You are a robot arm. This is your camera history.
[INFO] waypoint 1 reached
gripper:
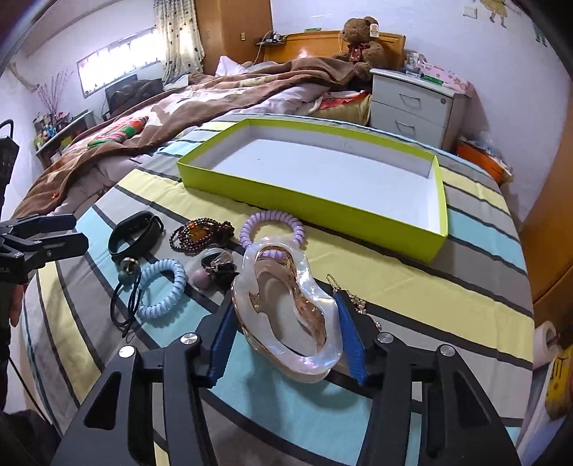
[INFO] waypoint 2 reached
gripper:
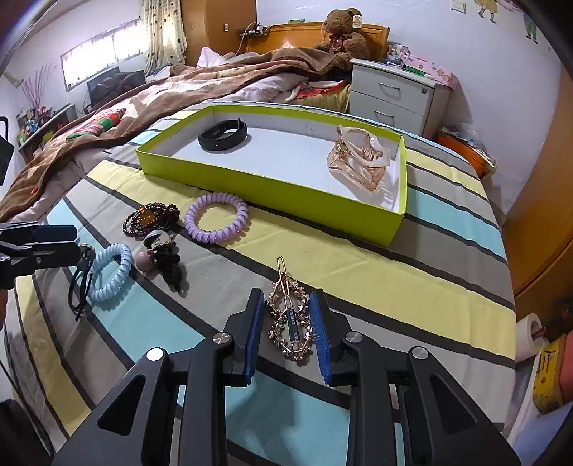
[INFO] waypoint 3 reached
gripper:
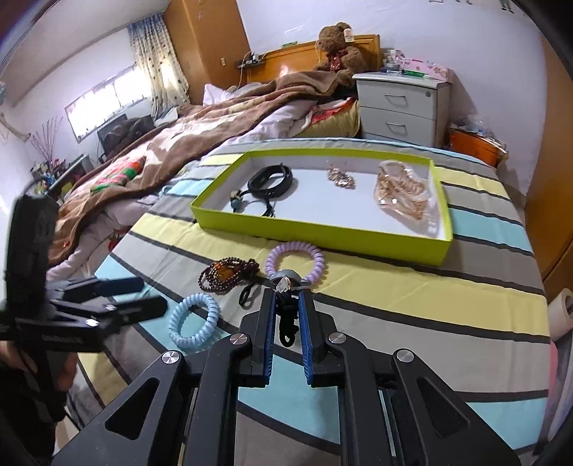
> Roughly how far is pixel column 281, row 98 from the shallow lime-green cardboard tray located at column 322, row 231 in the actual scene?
857 millimeters or so.
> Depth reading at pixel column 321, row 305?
Around 166 millimeters.
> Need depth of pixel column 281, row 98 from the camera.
Estimated at 799 millimeters.
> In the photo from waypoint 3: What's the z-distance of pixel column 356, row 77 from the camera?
761 millimeters from the camera.
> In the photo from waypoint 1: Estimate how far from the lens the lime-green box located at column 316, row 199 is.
The lime-green box located at column 316, row 199 sits about 162 millimeters away.
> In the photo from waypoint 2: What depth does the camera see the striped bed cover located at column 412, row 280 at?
It's roughly 133 millimeters from the lens.
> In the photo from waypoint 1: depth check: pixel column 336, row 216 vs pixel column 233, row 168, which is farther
The farther one is pixel column 233, row 168.
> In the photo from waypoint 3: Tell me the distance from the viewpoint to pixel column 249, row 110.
Somewhere near 947 millimeters.
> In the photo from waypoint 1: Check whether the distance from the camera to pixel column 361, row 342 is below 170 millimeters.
Yes
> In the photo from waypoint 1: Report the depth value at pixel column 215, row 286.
Roughly 155 millimeters.
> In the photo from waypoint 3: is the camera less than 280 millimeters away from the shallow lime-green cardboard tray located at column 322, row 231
Yes
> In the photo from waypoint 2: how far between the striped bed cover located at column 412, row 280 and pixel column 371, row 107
About 976 millimeters.
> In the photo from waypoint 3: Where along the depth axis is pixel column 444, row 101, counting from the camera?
667 millimeters from the camera.
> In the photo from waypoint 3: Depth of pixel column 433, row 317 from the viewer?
Around 133 millimeters.
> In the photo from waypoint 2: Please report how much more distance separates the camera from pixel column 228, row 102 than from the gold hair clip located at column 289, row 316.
Something like 265 millimeters.
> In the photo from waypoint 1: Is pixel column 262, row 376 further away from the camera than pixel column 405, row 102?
No
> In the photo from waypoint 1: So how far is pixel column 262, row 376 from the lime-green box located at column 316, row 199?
Close to 127 millimeters.
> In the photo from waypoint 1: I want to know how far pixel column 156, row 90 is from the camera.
The depth is 1671 millimeters.
